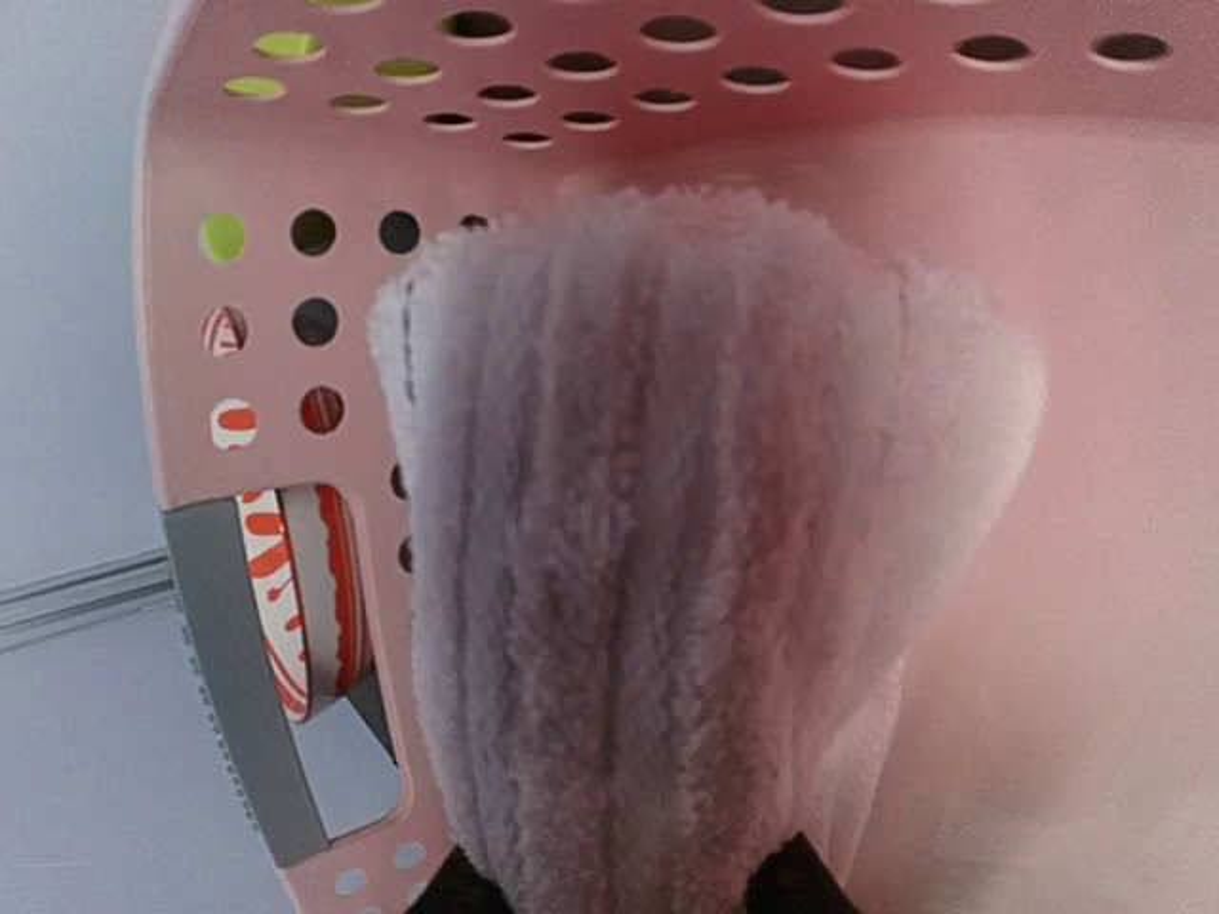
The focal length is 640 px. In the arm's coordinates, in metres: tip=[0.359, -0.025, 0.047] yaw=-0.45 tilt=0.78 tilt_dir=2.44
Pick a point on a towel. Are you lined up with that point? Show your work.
Towel: at (713, 442)
Going straight down, the gripper lands at: (757, 716)
Error right in the picture ≈ 0.019 m, after correcting for the viewing angle (in raw pixels, the point is left of the landing spot)
Error up in the picture ≈ 0.062 m
Picture right, in the arm's axes = (cos(yaw), sin(yaw)) = (cos(-0.45), sin(-0.45)) = (0.900, -0.435)
Picture up, in the arm's axes = (-sin(yaw), cos(yaw)) = (0.435, 0.900)
Move = error right × picture right + error up × picture up = 0.019 × (0.900, -0.435) + 0.062 × (0.435, 0.900) = (0.044, 0.048) m
New position = tip + move = (0.359, -0.025) + (0.044, 0.048) = (0.403, 0.023) m
Distance to move = √(0.044² + 0.048²) = 0.065 m
Lined up (within 0.02 m)? 0.065 ≥ 0.02, so no
